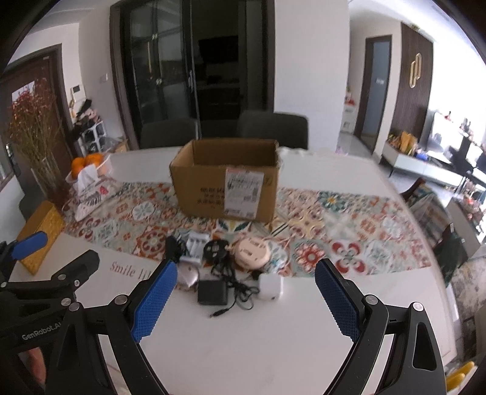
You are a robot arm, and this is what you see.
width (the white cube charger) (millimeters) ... 41
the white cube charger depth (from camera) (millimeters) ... 303
